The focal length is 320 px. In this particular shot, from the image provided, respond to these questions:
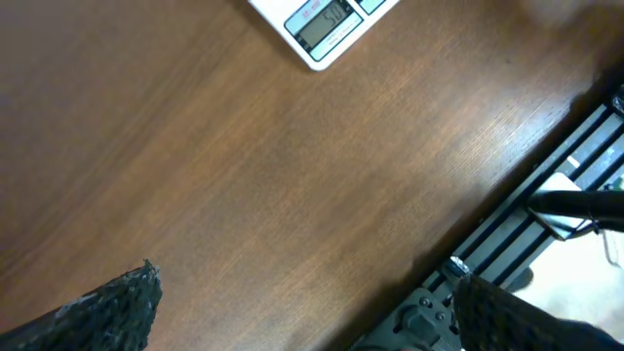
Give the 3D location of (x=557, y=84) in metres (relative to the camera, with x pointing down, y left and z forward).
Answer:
(-0.097, -0.258, 0.331)

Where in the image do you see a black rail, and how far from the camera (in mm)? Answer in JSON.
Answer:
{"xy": [521, 242], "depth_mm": 311}

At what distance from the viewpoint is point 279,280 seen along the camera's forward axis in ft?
1.139

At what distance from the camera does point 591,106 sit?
32.8 centimetres

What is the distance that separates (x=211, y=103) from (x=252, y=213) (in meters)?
0.133

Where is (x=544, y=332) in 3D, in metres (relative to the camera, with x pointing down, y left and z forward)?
(0.032, -0.047, 0.063)

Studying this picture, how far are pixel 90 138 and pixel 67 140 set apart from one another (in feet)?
0.095

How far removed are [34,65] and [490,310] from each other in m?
0.516

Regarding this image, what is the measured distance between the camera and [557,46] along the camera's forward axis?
1.090ft

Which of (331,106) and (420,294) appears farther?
(331,106)

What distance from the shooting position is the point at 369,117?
0.346m

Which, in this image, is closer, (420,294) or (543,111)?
(420,294)

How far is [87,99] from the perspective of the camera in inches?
14.71

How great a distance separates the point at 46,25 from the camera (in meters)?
0.382

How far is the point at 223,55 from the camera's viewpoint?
36.2 centimetres

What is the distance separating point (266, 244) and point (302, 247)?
40 mm

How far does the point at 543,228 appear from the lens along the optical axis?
0.310m
